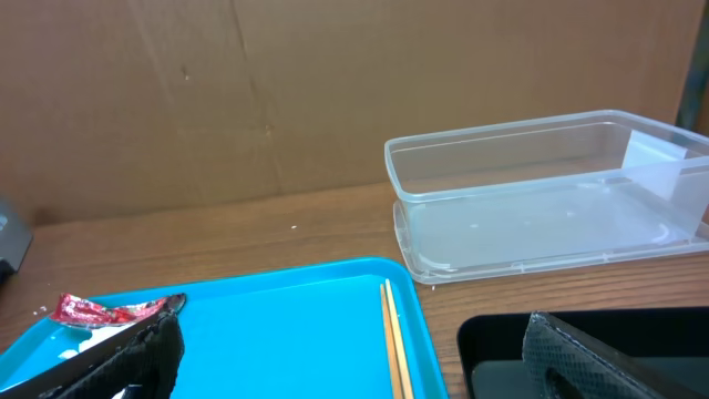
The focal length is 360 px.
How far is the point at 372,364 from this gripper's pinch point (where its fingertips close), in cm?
22.7

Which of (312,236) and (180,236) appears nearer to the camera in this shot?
(312,236)

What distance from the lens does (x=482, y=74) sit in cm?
55.1

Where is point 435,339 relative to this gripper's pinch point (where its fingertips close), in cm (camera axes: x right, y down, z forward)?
(7.4, 8.9, 21.8)

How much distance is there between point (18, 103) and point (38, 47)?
110 mm

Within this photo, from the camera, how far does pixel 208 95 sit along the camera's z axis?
1.868 feet

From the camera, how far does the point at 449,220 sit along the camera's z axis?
0.346 meters

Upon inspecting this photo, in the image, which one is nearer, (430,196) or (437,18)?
(430,196)

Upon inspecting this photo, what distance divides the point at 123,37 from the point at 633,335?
69.5cm

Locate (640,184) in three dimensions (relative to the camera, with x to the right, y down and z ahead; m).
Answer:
(0.270, -0.013, 0.331)

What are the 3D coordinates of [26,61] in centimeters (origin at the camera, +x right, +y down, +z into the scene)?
(-50.1, -21.0, 55.0)

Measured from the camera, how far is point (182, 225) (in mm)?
596

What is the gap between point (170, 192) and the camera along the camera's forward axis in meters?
0.652

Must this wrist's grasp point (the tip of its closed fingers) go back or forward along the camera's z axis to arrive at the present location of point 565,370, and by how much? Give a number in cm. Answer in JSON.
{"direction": "back", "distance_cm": 1.8}

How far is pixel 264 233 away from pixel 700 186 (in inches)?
19.70

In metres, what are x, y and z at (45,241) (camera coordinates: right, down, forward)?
(-0.536, 0.075, 0.625)

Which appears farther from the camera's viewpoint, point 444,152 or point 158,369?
point 444,152

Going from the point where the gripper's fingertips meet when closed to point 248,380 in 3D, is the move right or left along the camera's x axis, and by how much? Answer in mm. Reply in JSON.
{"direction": "left", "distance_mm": 86}

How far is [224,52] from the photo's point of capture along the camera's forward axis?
1.766 feet

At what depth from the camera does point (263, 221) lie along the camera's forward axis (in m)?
0.569

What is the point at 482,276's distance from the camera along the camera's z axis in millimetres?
372

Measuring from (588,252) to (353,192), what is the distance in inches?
13.75

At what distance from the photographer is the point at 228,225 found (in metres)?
0.571

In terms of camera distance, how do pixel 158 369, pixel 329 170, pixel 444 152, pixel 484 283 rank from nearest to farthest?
pixel 158 369 → pixel 484 283 → pixel 444 152 → pixel 329 170

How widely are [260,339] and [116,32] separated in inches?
19.55

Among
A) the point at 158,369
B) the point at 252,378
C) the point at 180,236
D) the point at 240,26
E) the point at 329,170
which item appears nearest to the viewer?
the point at 158,369

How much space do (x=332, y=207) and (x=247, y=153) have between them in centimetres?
17.9
